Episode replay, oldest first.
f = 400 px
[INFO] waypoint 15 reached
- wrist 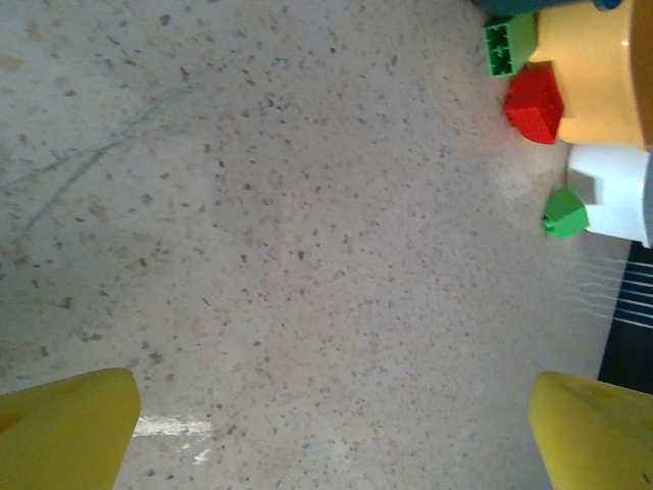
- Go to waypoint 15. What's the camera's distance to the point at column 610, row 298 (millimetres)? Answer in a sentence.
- From the lens, the point at column 610, row 298 is about 642 mm away.
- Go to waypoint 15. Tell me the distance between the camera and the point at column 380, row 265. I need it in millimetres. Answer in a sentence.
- In camera coordinates, the point at column 380, row 265 has a depth of 206 mm.
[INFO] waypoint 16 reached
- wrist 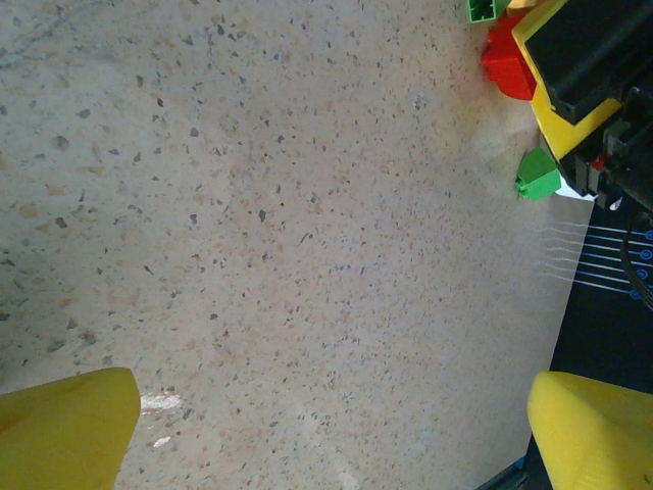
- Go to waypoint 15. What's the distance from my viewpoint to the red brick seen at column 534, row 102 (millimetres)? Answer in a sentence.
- The camera is separated from the red brick seen at column 534, row 102 by 262 mm.
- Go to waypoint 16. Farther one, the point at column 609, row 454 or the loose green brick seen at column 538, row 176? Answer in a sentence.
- Comparing the point at column 609, row 454 with the loose green brick seen at column 538, row 176, the object at greater depth is the loose green brick seen at column 538, row 176.
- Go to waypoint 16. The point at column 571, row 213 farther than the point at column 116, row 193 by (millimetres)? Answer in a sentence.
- The camera's distance to the point at column 571, row 213 is greater than its distance to the point at column 116, row 193 by 474 mm.
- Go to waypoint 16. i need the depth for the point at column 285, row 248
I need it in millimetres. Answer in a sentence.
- The distance from the camera to the point at column 285, row 248 is 158 mm.
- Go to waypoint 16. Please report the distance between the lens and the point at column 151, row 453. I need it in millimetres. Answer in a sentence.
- Relative to the camera, the point at column 151, row 453 sits at a depth of 130 mm.
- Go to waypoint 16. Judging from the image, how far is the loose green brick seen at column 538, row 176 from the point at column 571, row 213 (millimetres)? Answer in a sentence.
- Taking depth into account, the loose green brick seen at column 538, row 176 and the point at column 571, row 213 are 301 mm apart.
